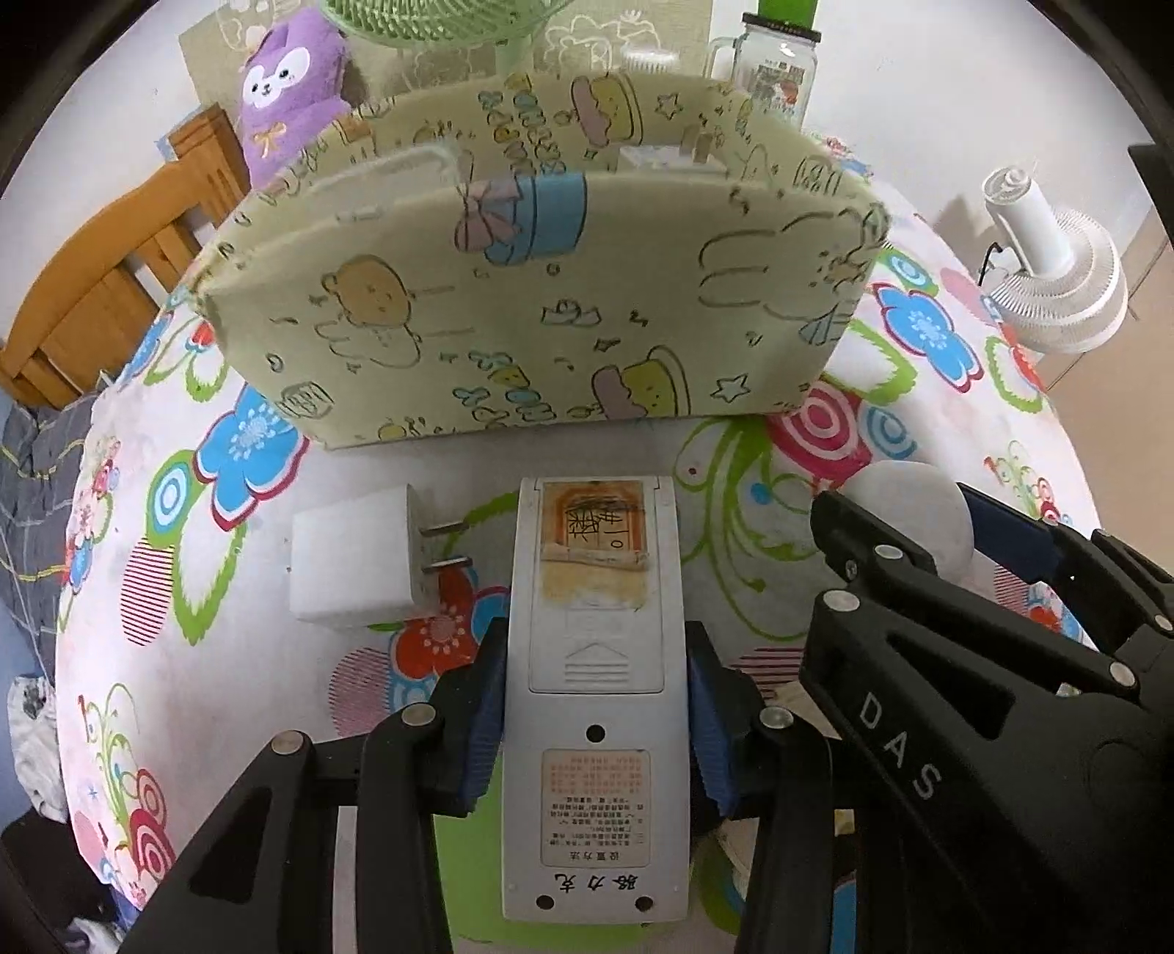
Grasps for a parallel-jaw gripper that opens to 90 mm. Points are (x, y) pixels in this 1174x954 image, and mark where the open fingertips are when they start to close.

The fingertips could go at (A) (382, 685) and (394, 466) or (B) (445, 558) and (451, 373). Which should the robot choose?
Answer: A

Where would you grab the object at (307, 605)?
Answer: [[281, 616], [484, 511]]

